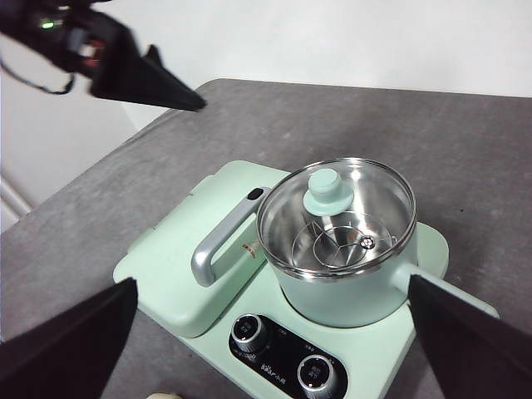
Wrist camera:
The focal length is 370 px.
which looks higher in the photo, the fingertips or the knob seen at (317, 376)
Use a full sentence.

In the photo, the fingertips appear higher than the knob seen at (317, 376).

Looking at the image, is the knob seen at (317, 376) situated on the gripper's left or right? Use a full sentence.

Relative to my fingers, the knob seen at (317, 376) is on my right.

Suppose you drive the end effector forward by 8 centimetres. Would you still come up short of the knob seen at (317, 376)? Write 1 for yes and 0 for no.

1

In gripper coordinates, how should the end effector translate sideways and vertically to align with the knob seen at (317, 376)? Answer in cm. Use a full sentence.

The in-plane displacement from the gripper axis to the knob seen at (317, 376) amounts to 3.8 centimetres to the right and 19.1 centimetres down.

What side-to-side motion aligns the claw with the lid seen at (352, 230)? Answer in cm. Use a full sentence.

To line the gripper up with the lid seen at (352, 230), it needs to move 7.9 centimetres to the right.

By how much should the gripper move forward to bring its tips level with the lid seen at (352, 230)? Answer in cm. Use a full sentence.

Projected onto the approach axis, the distance from the fingertips to the lid seen at (352, 230) comes to 23.5 centimetres.

